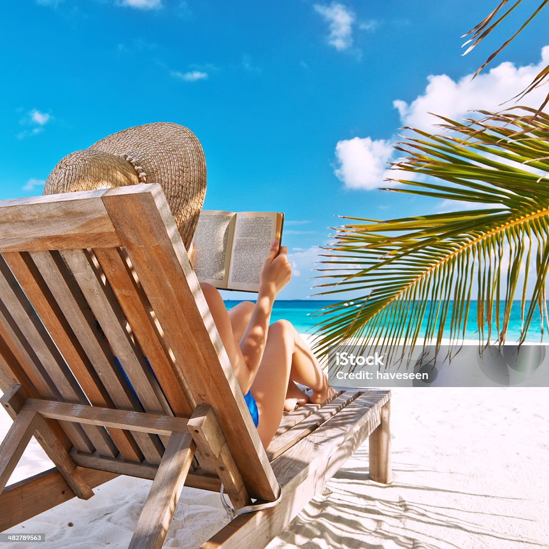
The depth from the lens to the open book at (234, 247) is 176.8 cm.
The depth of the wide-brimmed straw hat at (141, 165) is 174.1 cm.
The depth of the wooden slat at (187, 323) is 123.1 cm.
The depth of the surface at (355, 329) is 182.6 cm.
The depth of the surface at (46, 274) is 132.4 cm.
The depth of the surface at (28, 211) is 123.5 cm.
